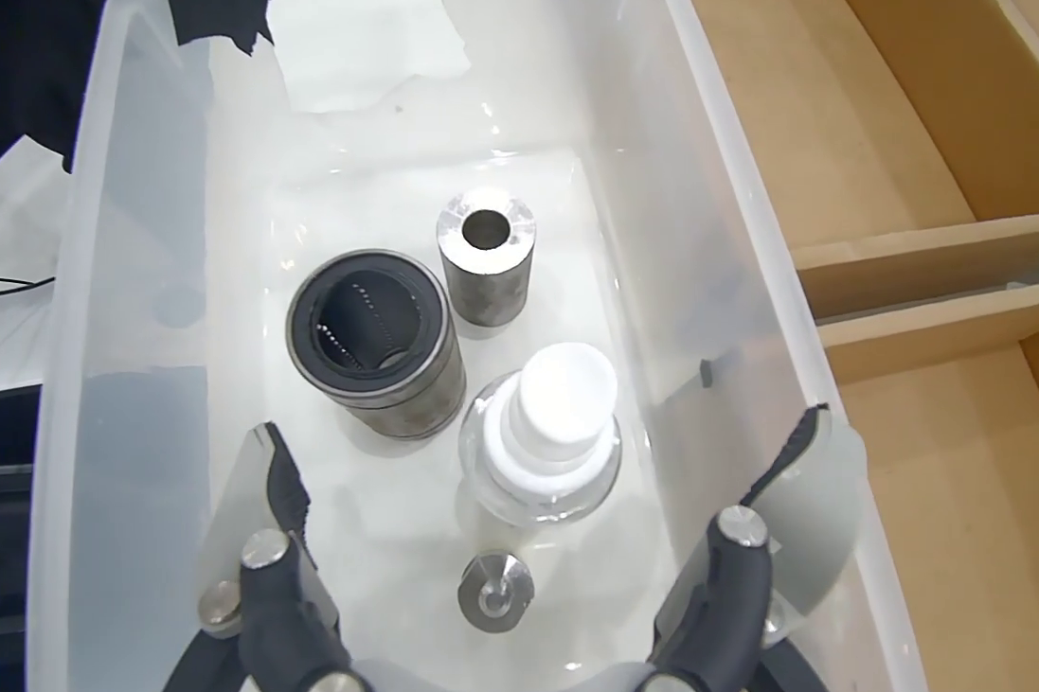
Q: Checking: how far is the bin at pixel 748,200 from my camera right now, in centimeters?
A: 12.6 centimeters
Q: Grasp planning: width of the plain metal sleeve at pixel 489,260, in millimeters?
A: 35 millimeters
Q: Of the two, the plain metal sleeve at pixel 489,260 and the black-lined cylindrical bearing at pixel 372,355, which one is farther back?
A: the black-lined cylindrical bearing
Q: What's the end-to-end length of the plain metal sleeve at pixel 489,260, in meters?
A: 0.058 meters
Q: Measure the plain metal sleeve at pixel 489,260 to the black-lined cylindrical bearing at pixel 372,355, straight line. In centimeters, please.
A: 6.7 centimeters
